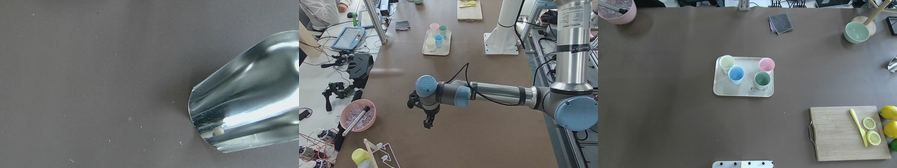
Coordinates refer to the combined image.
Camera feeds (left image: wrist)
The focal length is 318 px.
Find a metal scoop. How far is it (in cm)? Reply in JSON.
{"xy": [261, 94], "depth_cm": 30.0}
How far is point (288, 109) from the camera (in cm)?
29.4
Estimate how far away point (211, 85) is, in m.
0.32
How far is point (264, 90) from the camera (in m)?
0.30
